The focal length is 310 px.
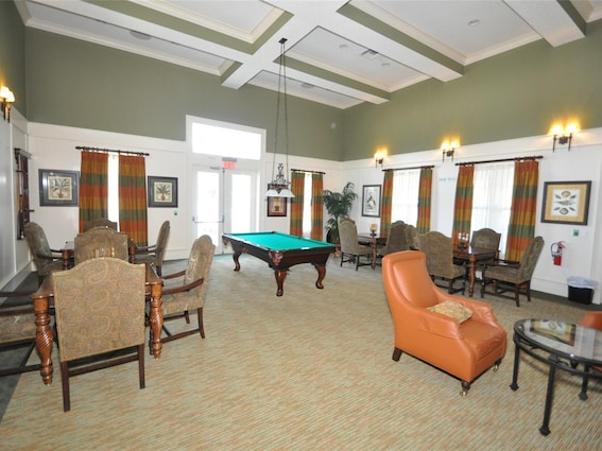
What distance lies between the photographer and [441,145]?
23.1 ft

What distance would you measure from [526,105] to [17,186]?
9.13 meters

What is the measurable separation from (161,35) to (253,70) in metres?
1.91

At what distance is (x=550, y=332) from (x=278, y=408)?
2.21m

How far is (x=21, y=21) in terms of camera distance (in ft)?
18.3

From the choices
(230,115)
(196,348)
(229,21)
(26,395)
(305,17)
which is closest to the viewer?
(26,395)

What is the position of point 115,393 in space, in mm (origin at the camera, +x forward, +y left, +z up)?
(2477, 1454, -1319)

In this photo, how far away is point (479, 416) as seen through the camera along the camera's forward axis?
86.6 inches

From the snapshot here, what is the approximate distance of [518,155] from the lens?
5717 mm

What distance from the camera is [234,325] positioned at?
12.5 feet

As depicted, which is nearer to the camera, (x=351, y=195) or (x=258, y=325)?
(x=258, y=325)

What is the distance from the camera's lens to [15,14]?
5.21 meters

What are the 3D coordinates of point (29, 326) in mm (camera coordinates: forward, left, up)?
(2565, 2177, -810)

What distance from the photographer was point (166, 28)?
501 centimetres

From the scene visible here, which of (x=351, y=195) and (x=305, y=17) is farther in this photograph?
(x=351, y=195)

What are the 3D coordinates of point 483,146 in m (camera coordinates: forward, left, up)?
(6.26, -3.86, 1.66)

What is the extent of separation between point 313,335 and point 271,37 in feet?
15.7

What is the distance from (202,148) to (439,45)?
18.9ft

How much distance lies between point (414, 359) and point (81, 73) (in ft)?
25.3

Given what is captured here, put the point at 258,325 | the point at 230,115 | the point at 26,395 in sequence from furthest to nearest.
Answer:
the point at 230,115 → the point at 258,325 → the point at 26,395

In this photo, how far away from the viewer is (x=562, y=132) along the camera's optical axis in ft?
16.9

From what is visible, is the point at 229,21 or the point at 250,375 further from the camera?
the point at 229,21

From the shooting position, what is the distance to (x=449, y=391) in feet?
8.21
